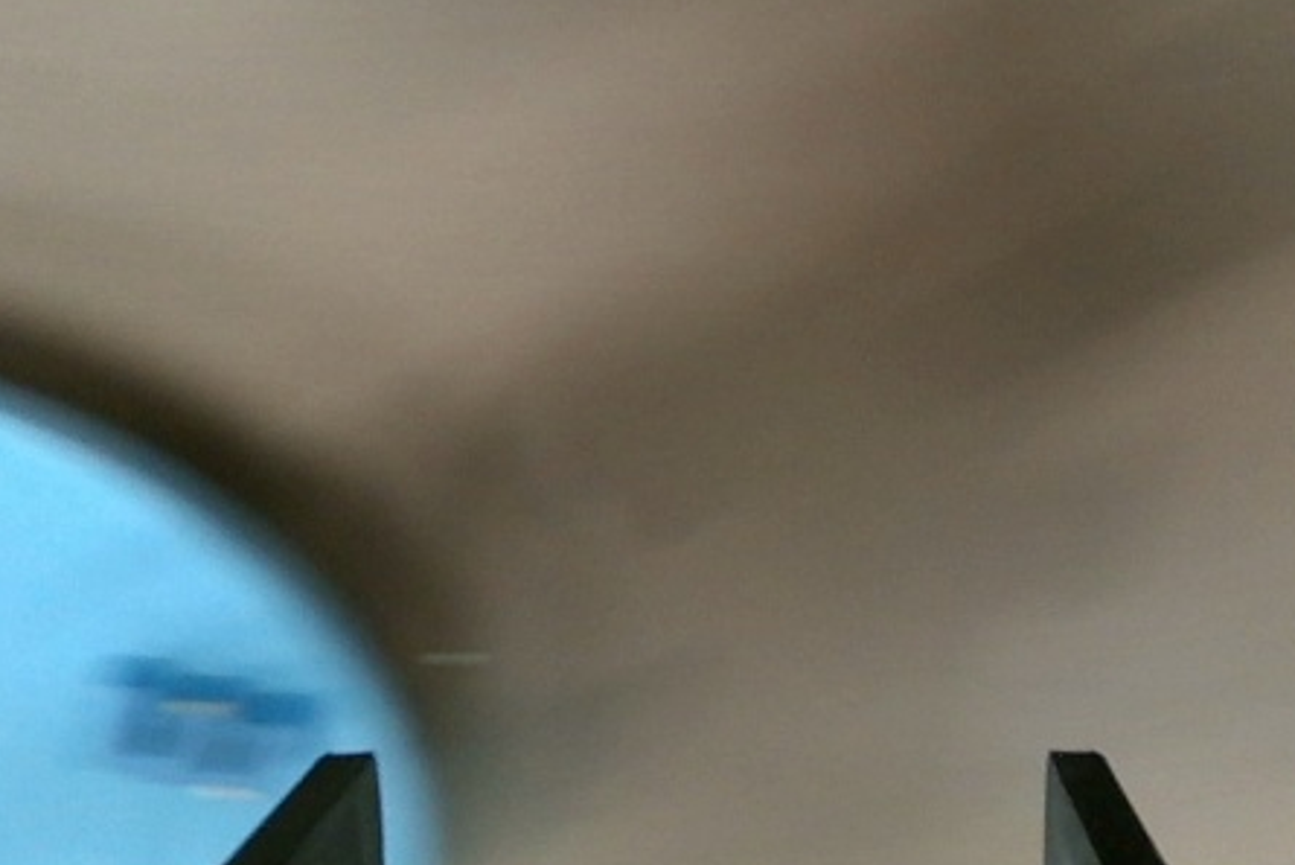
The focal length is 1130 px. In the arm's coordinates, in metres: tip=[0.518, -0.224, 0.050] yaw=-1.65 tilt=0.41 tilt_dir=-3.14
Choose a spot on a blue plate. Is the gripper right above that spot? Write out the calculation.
Blue plate: at (21, 659)
Where the gripper would land: (723, 531)
Gap right in the picture: about -0.137 m
Gap up in the picture: about -0.021 m
Picture right, in the arm's axes = (cos(yaw), sin(yaw)) = (cos(-1.65), sin(-1.65)) = (-0.079, -0.997)
Picture up, in the arm's axes = (-sin(yaw), cos(yaw)) = (0.997, -0.079)
Move = gap right * picture right + gap up * picture up = -0.137 * (-0.079, -0.997) + (-0.021) * (0.997, -0.079) = (-0.010, 0.138) m
Goal = tip + move = (0.518, -0.224) + (-0.010, 0.138) = (0.508, -0.086) m
Length of the move = sqrt((-0.010)^2 + 0.138^2) = 0.138 m
Lined up (within 0.02 m)? 0.138 >= 0.02, so no
